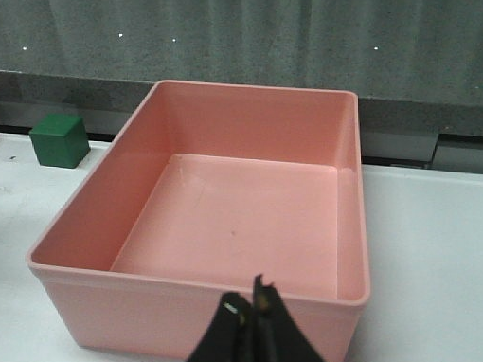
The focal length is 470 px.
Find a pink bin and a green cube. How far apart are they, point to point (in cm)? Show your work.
Pink bin: at (224, 185), depth ≈ 56.4 cm
Green cube: at (59, 137), depth ≈ 57.2 cm
Offset across the image ≈ 21.0 cm
Depth offset = 57.2 - 56.4 = 0.8 cm
Distance = √(offset across the image² + depth offset²) = √(21.0² + 0.8²) = 21.0 cm
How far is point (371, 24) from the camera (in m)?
0.742
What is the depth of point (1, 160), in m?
0.615
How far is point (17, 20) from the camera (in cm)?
76.7
